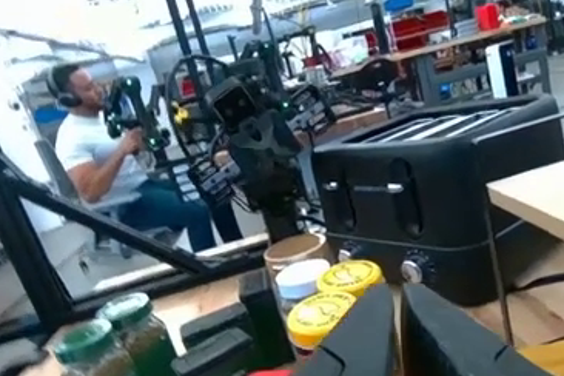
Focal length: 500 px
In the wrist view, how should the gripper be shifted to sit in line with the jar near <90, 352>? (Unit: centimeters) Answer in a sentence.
The gripper is lined up with the jar near <90, 352> once it moves 21.0 centimetres to the left and 16.8 centimetres down.

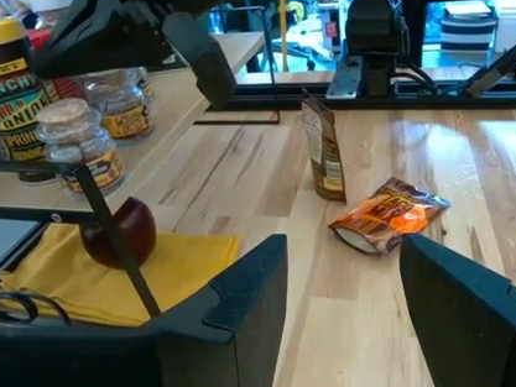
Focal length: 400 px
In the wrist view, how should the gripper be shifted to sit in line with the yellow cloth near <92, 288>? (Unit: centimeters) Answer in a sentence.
The gripper is lined up with the yellow cloth once it moves 21.7 centimetres to the left and 17.2 centimetres down.

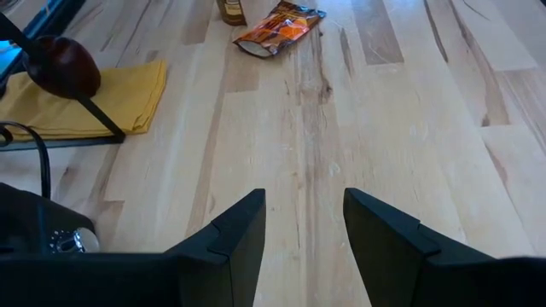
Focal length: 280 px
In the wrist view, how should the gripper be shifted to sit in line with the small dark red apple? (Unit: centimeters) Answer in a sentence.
The gripper is lined up with the small dark red apple once it moves 25.6 centimetres to the left and 6.1 centimetres up.

